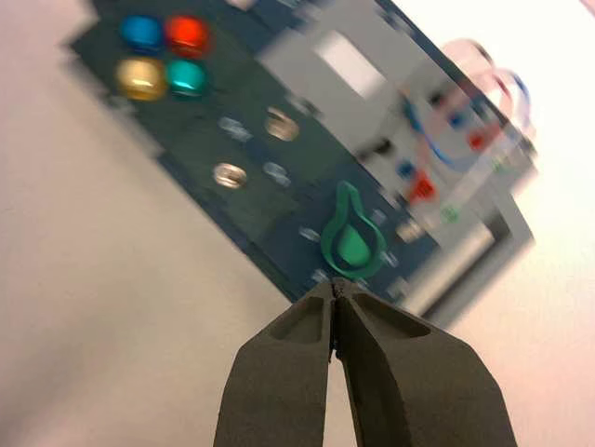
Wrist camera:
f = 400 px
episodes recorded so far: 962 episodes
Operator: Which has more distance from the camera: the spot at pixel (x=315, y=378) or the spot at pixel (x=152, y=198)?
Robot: the spot at pixel (x=152, y=198)
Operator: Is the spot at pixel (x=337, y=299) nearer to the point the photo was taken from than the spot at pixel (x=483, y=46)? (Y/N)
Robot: Y
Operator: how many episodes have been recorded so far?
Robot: 962 episodes
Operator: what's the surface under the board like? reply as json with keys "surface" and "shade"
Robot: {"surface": "plain, smooth surface", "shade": "pale"}
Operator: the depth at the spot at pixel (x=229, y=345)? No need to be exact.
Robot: 37 cm
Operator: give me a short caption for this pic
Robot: gripper reaching toward a board of colourful parts
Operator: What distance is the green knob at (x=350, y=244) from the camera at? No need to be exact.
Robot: 27 cm
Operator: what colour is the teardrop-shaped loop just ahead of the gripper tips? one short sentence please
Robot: the teardrop-shaped loop is green.
